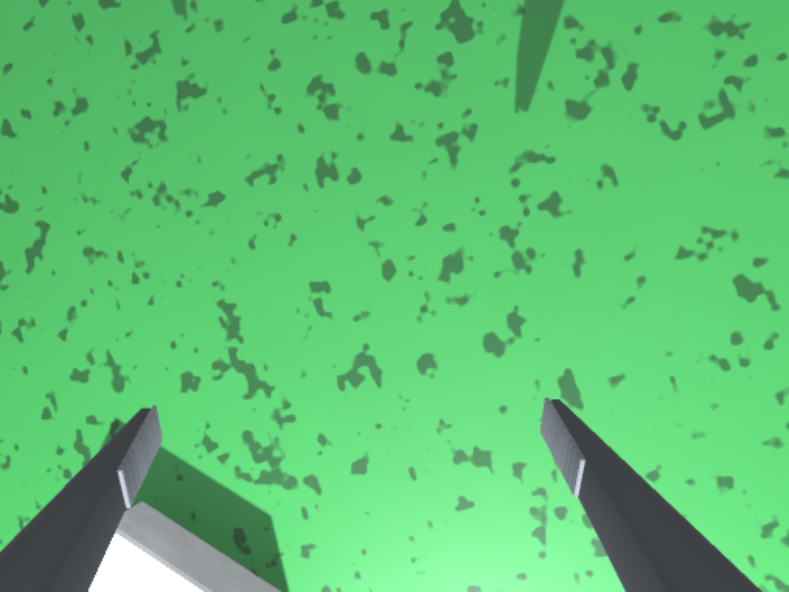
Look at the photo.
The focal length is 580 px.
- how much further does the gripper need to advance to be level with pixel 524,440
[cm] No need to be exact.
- 5 centimetres
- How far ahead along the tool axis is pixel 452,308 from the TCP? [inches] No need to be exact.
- 3 inches
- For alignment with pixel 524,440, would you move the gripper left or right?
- right
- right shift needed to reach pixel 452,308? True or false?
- true
